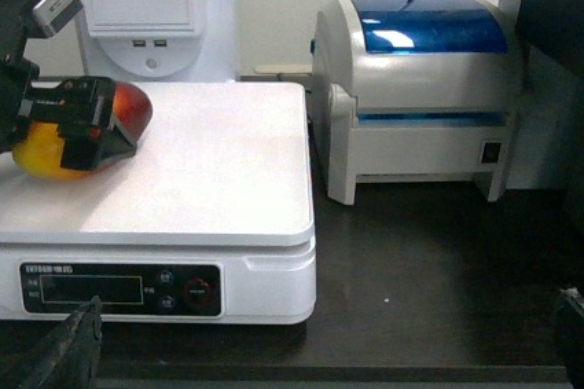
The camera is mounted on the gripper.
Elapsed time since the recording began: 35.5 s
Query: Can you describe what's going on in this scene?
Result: A black robot gripper is at a red and yellow fruit that looks like a mango, over the flat top of a white electronic scale. A white machine with a blue see-through cover stands to the right on a dark tabletop. Another white device is partly visible behind the scale.
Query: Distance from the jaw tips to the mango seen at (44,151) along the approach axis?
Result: roughly 254 mm
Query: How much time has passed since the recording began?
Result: 35.5 seconds have passed since the recording began.
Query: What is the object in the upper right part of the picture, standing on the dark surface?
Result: It is a white machine with a blue see-through cover that looks like a label printer.
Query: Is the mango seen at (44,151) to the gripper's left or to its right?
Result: left
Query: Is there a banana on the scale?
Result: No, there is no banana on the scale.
